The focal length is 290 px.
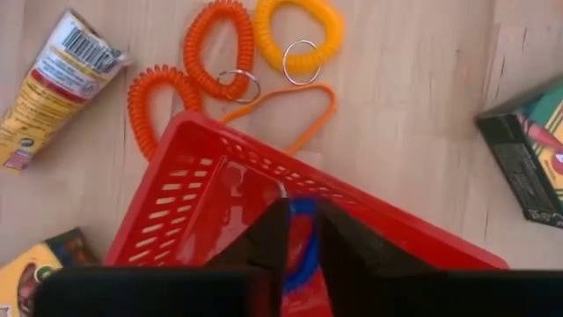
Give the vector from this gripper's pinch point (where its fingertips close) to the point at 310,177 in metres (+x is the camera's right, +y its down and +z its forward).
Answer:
(0.000, -0.012, -0.005)

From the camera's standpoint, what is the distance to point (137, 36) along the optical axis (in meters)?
0.168

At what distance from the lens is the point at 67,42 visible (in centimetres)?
13.5

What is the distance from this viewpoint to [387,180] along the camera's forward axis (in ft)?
0.565

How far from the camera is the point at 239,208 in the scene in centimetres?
16.6

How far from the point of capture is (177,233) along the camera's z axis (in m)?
0.153

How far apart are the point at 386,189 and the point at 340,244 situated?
10.9 cm

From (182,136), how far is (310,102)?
0.278 feet

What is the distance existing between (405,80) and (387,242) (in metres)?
0.131

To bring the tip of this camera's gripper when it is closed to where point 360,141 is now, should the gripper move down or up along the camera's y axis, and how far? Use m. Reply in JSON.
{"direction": "up", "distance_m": 0.030}

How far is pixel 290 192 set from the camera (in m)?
0.163

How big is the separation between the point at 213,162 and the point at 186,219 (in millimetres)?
35

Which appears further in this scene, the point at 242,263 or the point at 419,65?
the point at 419,65

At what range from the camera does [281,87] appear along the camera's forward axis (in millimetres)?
170

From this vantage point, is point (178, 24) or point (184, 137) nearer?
point (184, 137)

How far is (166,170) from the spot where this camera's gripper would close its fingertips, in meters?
0.057

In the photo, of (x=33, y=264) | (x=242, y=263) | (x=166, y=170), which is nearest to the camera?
(x=242, y=263)

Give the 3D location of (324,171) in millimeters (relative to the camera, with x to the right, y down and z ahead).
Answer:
(26, 7, 171)

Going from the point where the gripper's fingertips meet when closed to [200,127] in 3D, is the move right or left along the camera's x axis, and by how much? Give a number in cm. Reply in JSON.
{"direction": "left", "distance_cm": 4.0}

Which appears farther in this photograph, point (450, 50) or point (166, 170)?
point (450, 50)

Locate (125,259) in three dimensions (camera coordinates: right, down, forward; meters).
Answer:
(-0.061, 0.039, 0.111)

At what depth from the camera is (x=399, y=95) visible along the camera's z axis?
171 mm

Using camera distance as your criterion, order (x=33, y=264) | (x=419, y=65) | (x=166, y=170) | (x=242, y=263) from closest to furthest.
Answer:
(x=242, y=263) → (x=166, y=170) → (x=33, y=264) → (x=419, y=65)

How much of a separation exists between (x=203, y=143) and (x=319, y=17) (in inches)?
4.00

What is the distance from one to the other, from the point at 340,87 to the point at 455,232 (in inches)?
4.43

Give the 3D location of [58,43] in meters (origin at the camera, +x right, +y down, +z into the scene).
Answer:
(-0.105, -0.055, 0.135)

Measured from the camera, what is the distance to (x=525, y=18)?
0.172 meters
